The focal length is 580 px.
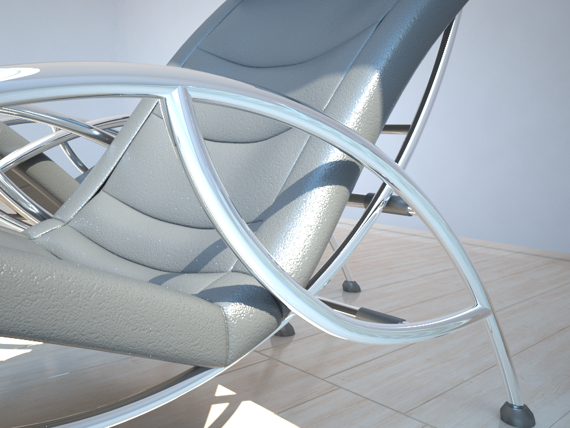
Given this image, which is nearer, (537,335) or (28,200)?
(28,200)

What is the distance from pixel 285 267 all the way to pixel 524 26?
315 centimetres

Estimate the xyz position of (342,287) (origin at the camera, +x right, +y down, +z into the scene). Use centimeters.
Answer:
(24, 31, 244)

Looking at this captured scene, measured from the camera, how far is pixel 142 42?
6.36 metres

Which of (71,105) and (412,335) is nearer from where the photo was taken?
(412,335)

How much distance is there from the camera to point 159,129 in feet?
4.04

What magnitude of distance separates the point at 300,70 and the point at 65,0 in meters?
6.02

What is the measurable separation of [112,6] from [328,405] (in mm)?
6302

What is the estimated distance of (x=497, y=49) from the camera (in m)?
3.46

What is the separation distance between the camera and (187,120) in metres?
0.58

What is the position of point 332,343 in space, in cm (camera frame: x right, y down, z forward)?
(14, 39, 175)

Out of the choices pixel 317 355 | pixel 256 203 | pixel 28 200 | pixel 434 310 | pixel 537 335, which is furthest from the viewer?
pixel 434 310

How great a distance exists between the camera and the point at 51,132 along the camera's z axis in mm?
6286

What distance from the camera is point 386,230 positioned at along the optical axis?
4122mm

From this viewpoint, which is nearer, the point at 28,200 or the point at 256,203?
the point at 256,203

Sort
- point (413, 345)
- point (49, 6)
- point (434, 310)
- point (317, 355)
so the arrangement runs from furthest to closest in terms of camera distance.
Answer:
point (49, 6), point (434, 310), point (413, 345), point (317, 355)

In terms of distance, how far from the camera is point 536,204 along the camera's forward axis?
335cm

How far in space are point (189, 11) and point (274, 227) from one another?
17.7 ft

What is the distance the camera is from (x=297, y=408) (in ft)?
4.33

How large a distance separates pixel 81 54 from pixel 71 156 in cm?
463

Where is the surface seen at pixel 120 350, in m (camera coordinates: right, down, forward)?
(-0.17, 0.14, 0.61)

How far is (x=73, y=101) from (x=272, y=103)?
6312 millimetres

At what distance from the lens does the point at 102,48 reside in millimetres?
6571
